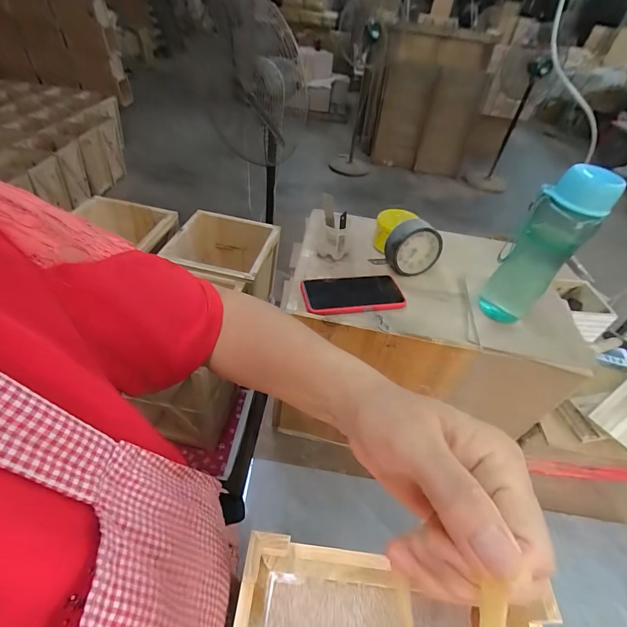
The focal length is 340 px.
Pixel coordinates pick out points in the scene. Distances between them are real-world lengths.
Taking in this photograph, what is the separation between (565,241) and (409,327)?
23.9 cm

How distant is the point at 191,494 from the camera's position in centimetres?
23.3

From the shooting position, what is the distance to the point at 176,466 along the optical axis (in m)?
0.23

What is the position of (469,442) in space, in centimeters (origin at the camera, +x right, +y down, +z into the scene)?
(7.6, 6.3, 16.7)

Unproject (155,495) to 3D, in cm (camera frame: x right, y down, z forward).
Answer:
(-9.4, 10.9, 20.5)

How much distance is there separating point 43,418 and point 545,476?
922 millimetres

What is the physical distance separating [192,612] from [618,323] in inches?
80.78

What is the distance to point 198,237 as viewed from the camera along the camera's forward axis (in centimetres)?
104.2

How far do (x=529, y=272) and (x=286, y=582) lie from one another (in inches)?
19.63

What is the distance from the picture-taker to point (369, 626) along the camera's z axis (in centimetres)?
23.4

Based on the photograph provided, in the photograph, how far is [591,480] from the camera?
754mm

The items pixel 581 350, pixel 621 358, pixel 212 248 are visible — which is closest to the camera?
pixel 581 350

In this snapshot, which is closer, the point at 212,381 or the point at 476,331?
the point at 476,331

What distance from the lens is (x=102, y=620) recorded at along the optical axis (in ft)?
0.48

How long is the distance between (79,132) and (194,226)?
1846 mm

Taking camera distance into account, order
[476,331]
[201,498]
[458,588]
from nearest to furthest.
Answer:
[458,588] → [201,498] → [476,331]

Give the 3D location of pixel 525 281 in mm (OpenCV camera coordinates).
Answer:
(322, -48, 521)

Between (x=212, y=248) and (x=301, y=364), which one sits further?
(x=212, y=248)

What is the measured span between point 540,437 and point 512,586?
65.9 centimetres

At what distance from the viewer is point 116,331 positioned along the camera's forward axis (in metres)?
0.23

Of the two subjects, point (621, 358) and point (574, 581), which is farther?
point (621, 358)

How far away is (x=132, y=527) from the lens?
18.3cm

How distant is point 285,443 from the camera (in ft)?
2.49
